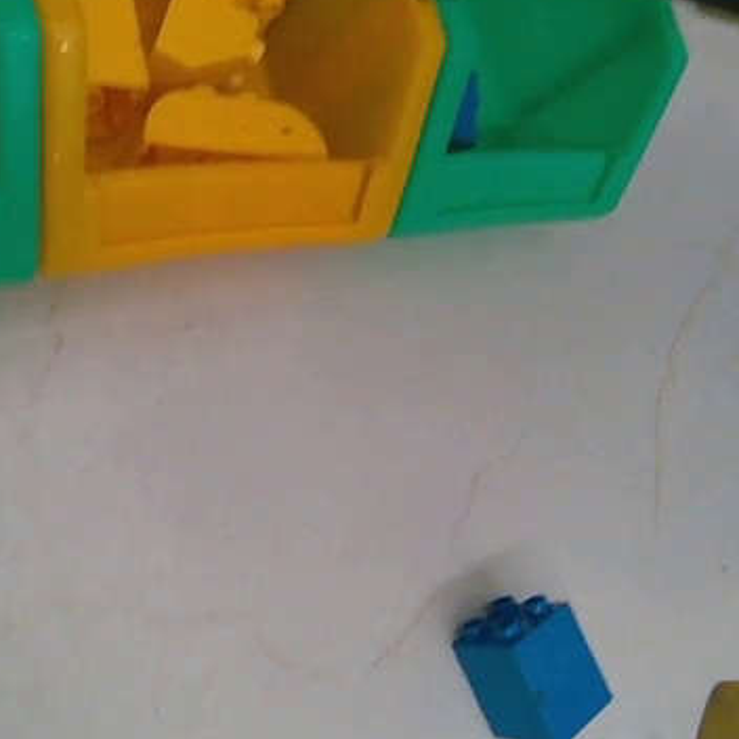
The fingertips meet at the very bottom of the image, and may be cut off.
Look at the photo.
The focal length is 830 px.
Lining up with the orange bin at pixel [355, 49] — what's the left/right and up/down move for the gripper?
=> Right 2.4 cm; up 6.5 cm.
What lateral offset do the fingertips have to make up to be aligned with the lego at pixel [523, 653]?
=> Right 8.1 cm.
Guess how far the orange bin is from the lens.
=> 26.3 cm.
How much farther forward along the tool axis is the lego at pixel [523, 653] than the fingertips?
=> 14.4 cm.
